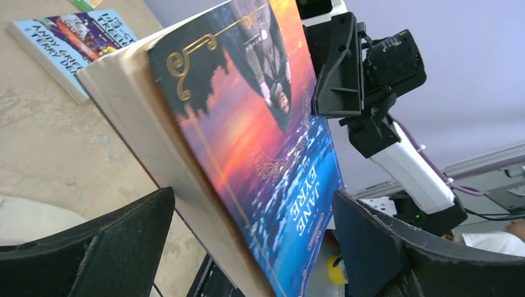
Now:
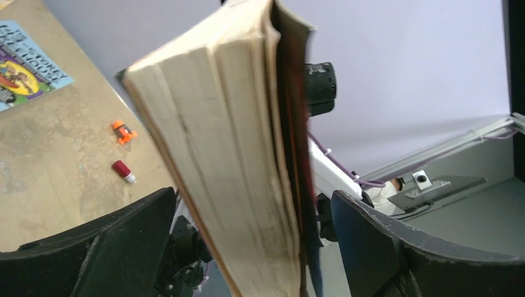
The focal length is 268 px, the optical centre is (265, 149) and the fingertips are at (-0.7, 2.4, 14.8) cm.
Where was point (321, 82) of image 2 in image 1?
[399, 57]
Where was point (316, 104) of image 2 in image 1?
[402, 81]
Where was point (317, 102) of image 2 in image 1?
[403, 78]
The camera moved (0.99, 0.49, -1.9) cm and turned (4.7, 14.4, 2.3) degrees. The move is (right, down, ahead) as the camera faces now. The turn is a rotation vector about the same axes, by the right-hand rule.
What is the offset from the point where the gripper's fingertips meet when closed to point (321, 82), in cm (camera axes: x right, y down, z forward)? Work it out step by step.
In image 1: (399, 57)
Lens distortion: small
With the camera's turn undone = (399, 57) rotated by (-4.7, -14.4, -2.3) degrees = (318, 84)
Shift in x = 318 - 321 = -3 px, too small to triangulate
Estimated depth: about 36.6 cm
Right of the camera = (x - centre x) * depth / focal length = (321 - 265) * 36.6 / 268 = 7.6 cm
Down from the camera = (y - centre y) * depth / focal length = (82 - 149) * 36.6 / 268 = -9.2 cm
Offset = (right, down, depth) - fingertips = (7.6, -9.2, 36.6) - (-0.7, 2.4, 14.8) = (8.3, -11.6, 21.8) cm
If I closed now, would that point be between the fingertips? no
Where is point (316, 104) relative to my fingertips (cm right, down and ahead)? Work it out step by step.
In image 1: (402, 81)
Lens distortion: small
With the camera's turn undone = (402, 81) rotated by (-4.7, -14.4, -2.3) degrees = (322, 105)
Shift in x = 322 - 316 = 6 px, too small to triangulate
Estimated depth: about 38.9 cm
Right of the camera = (x - centre x) * depth / focal length = (316 - 265) * 38.9 / 268 = 7.4 cm
Down from the camera = (y - centre y) * depth / focal length = (104 - 149) * 38.9 / 268 = -6.5 cm
Offset = (right, down, depth) - fingertips = (7.4, -6.5, 38.9) - (-0.7, 2.4, 14.8) = (8.1, -8.9, 24.1) cm
If I closed now, would that point be between the fingertips? no
